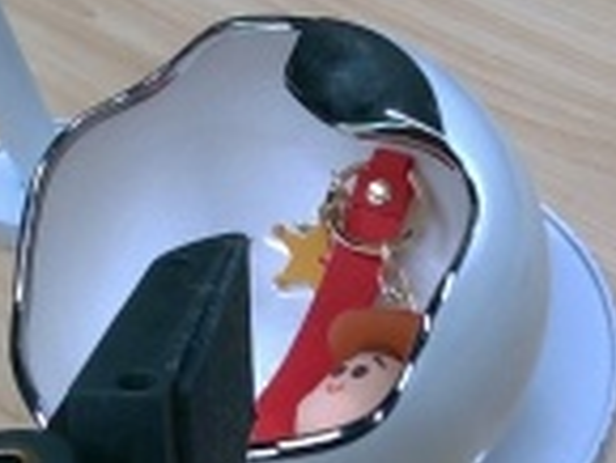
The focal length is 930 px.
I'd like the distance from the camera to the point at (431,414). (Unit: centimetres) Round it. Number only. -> 18
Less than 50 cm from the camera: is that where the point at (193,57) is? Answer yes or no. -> Yes
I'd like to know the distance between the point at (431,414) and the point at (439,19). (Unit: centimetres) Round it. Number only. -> 27
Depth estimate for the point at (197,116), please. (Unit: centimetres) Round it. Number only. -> 27
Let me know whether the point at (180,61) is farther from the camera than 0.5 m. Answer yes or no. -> No
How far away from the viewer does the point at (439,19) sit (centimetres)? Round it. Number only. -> 41
